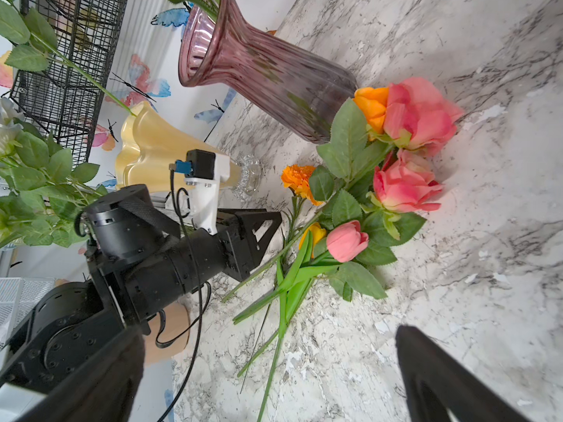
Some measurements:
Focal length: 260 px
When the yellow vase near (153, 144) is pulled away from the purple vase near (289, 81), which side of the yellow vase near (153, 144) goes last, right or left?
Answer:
right
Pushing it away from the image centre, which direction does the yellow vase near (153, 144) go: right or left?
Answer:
left
